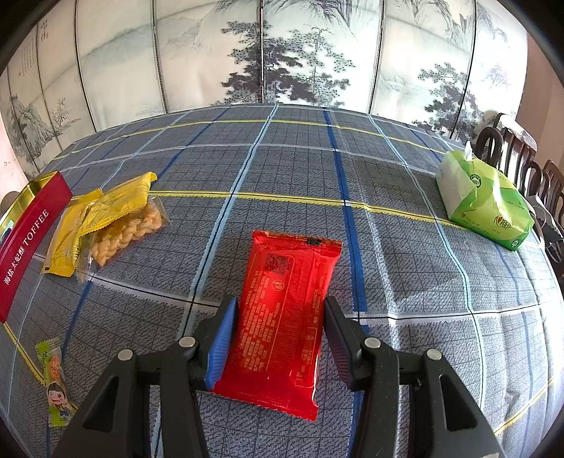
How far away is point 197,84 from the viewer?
0.719 m

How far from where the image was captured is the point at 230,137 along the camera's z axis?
0.940 feet

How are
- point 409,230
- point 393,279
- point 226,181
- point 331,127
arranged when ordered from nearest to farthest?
1. point 393,279
2. point 409,230
3. point 226,181
4. point 331,127

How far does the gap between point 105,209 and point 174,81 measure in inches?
37.88

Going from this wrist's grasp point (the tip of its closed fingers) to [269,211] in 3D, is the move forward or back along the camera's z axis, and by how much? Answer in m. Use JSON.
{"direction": "forward", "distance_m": 0.052}

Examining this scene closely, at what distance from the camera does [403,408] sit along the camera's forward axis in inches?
3.13

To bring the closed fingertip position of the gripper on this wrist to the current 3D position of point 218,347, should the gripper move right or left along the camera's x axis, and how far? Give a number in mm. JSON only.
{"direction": "left", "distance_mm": 25}

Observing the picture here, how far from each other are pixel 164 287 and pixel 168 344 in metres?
0.041

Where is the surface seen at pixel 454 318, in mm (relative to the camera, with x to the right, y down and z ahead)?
(129, 55, 112)

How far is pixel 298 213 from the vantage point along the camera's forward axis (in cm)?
17.9

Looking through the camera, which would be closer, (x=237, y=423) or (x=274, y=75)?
(x=237, y=423)

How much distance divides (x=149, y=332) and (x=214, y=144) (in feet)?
0.821

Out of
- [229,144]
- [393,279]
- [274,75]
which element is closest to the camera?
[393,279]

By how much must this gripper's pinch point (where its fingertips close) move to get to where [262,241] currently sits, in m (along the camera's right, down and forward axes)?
(-0.011, -0.038, 0.010)

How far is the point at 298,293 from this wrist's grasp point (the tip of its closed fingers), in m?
0.020

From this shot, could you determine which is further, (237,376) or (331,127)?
(331,127)

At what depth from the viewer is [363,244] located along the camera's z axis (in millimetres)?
158

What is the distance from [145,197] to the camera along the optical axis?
14.9 centimetres

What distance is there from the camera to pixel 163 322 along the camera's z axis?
0.117m

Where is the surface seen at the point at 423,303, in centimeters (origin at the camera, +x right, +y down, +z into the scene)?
(10.2, 4.2, 12.3)

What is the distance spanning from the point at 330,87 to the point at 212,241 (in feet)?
3.005

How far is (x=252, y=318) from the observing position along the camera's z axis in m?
0.106

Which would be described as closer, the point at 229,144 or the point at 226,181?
the point at 226,181

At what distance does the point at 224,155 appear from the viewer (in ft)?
0.810

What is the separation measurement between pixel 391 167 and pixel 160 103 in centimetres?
107.5

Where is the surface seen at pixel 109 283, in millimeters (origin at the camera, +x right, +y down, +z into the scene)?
(-133, 32, 131)

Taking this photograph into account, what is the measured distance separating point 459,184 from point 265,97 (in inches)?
33.50
